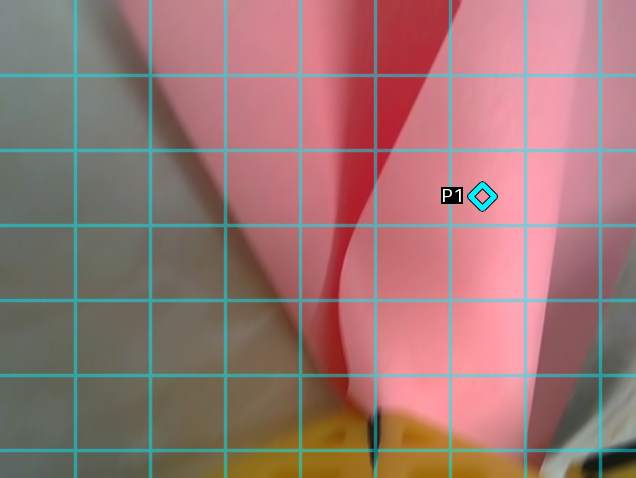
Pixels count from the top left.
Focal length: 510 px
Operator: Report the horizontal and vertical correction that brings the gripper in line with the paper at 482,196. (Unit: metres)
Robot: Right 0.020 m, then up 0.039 m.
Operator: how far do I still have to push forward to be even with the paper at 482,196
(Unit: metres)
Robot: 0.023 m.
